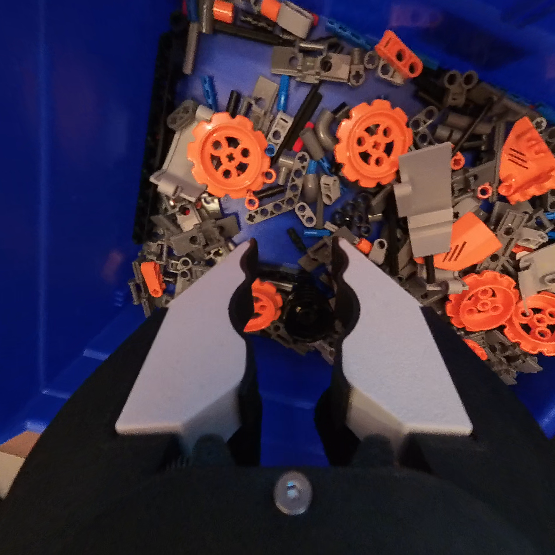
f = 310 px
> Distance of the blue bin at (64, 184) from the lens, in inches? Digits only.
4.8
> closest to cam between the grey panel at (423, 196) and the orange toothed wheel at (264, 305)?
grey panel
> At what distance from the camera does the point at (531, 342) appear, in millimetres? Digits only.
176
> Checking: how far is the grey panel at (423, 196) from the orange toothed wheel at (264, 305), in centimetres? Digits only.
11.1
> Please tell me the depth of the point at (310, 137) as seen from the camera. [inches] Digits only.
6.2
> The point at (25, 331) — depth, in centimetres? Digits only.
12.9
